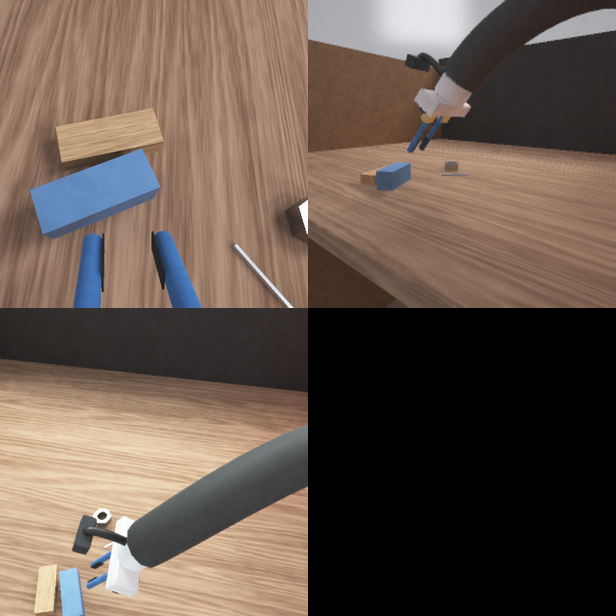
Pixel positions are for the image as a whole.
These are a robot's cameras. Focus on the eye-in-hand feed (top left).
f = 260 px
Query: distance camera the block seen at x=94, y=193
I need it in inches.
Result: 8.0 in.
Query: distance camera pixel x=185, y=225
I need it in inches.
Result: 9.6 in.
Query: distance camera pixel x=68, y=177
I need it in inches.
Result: 8.0 in.
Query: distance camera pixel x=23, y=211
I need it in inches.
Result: 8.9 in.
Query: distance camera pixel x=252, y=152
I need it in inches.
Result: 11.1 in.
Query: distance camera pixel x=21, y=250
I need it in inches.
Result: 8.4 in.
